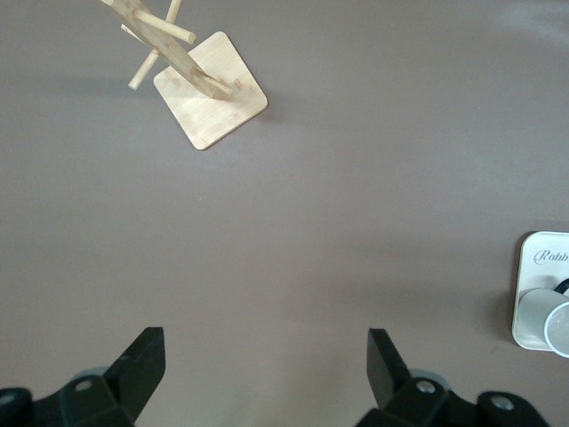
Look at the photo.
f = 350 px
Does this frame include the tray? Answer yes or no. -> yes
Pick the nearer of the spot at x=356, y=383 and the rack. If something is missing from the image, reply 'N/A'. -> the rack
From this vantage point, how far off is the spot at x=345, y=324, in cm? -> 65.7 cm
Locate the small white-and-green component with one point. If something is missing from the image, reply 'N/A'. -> N/A
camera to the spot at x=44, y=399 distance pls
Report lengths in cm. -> 10.7 cm
